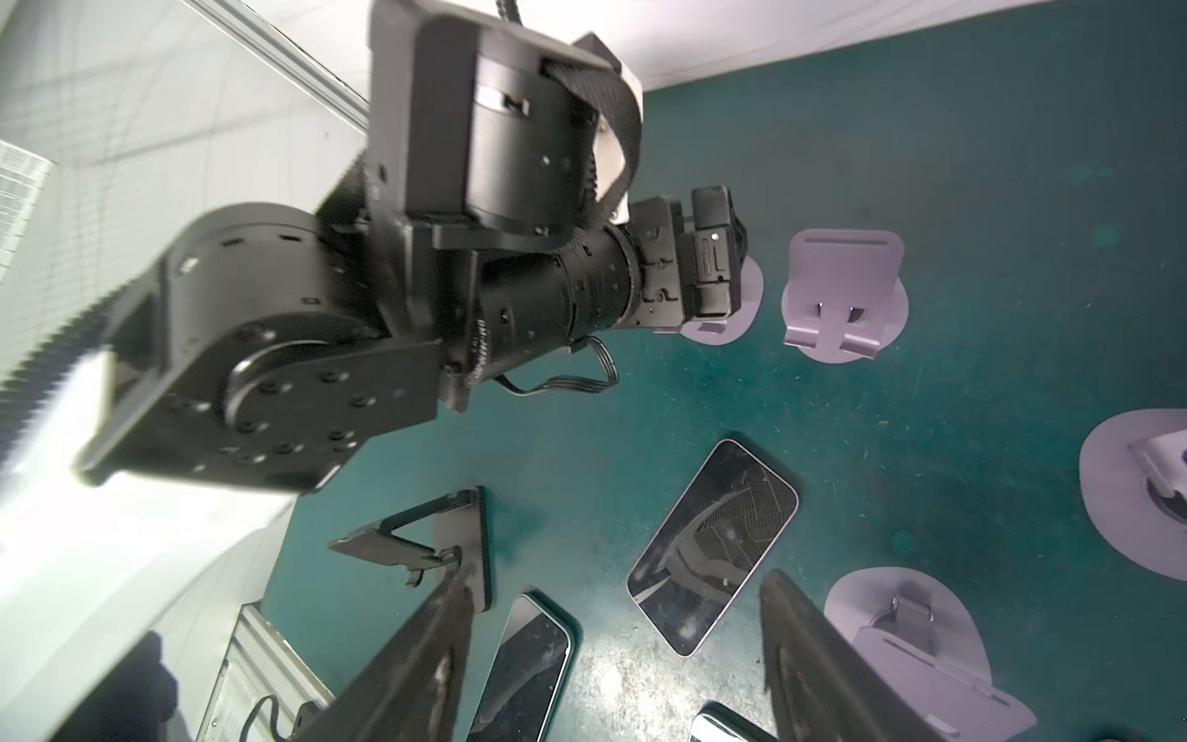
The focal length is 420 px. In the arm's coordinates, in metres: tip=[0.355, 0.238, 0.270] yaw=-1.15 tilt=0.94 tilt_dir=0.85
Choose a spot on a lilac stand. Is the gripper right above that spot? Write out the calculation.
Lilac stand: at (918, 662)
Where the gripper would land: (784, 546)
Offset right in the picture ≈ 0.062 m
Offset up in the picture ≈ -0.037 m
Picture right, in the arm's axes = (cos(yaw), sin(yaw)) = (cos(-1.15), sin(-1.15)) = (0.408, -0.913)
Picture up, in the arm's axes = (-sin(yaw), cos(yaw)) = (0.913, 0.408)
Move = offset right × picture right + offset up × picture up = 0.062 × (0.408, -0.913) + (-0.037) × (0.913, 0.408) = (-0.008, -0.072) m
Target = tip + move = (0.355, 0.238) + (-0.008, -0.072) = (0.347, 0.166) m
Distance to move = √((-0.008)² + (-0.072)²) = 0.072 m
Lined up (within 0.02 m)? 0.072 ≥ 0.02, so no
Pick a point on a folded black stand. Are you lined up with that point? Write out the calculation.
Folded black stand: at (418, 546)
Where the gripper would land: (784, 546)
Offset right in the picture ≈ -0.295 m
Offset up in the picture ≈ -0.001 m
Picture right, in the arm's axes = (cos(yaw), sin(yaw)) = (cos(-1.15), sin(-1.15)) = (0.408, -0.913)
Picture up, in the arm's axes = (-sin(yaw), cos(yaw)) = (0.913, 0.408)
Move = offset right × picture right + offset up × picture up = -0.295 × (0.408, -0.913) + (-0.001) × (0.913, 0.408) = (-0.121, 0.269) m
Target = tip + move = (0.355, 0.238) + (-0.121, 0.269) = (0.234, 0.507) m
Distance to move = √((-0.121)² + 0.269²) = 0.295 m
Lined up (within 0.02 m)? 0.295 ≥ 0.02, so no
